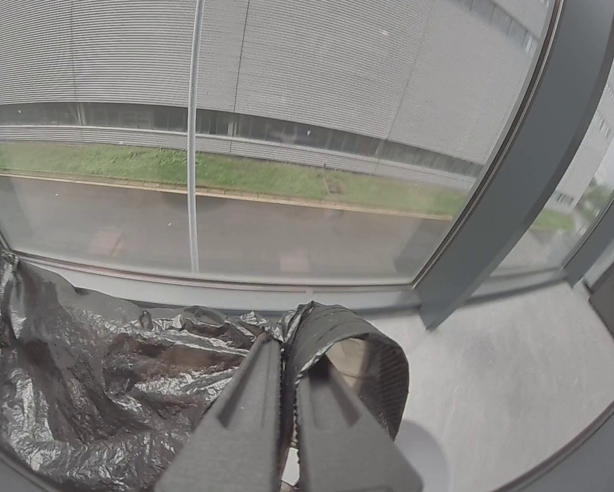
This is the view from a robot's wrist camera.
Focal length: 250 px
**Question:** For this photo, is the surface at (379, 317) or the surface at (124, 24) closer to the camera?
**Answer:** The surface at (124, 24)

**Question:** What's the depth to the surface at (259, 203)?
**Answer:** About 0.549 meters

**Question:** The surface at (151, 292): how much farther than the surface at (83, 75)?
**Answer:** About 0.329 meters

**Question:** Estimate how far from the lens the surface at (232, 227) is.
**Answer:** About 0.580 meters

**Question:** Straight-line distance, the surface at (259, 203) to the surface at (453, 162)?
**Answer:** About 0.499 meters

